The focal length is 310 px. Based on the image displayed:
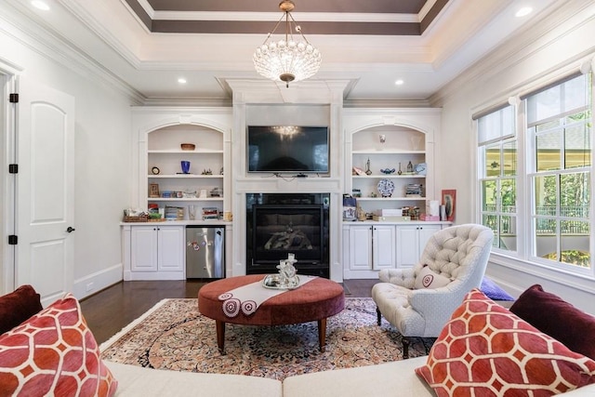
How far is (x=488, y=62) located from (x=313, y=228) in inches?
119

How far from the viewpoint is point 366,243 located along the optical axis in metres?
4.72

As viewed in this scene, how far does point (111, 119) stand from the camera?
14.6ft

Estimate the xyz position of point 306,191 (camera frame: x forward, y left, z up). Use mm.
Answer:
(4496, -127, 107)

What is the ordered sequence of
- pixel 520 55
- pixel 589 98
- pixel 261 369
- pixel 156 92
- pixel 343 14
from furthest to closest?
pixel 156 92 → pixel 343 14 → pixel 520 55 → pixel 589 98 → pixel 261 369

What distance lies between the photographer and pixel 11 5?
276 cm

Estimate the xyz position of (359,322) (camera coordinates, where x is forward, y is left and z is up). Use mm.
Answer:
(3018, -596, -1191)

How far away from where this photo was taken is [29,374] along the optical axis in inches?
35.9

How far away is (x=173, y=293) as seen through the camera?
404 cm

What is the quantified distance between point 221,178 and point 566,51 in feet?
15.0

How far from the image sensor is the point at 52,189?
10.5 ft

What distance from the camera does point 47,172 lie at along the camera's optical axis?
10.3ft

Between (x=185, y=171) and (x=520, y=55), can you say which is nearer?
(x=520, y=55)

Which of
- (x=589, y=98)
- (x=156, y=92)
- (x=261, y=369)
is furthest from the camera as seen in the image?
(x=156, y=92)

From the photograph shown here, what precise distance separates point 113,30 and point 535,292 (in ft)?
14.3

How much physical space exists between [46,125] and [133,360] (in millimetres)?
2447

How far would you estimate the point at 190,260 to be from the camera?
15.4 ft

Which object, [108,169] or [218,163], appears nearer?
[108,169]

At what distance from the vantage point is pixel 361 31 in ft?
13.5

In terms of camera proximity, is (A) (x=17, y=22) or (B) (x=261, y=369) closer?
(B) (x=261, y=369)

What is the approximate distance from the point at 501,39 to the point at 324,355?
3622 mm

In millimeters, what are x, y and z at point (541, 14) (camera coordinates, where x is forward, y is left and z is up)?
(2867, -2234, 1685)

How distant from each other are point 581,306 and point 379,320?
166 cm
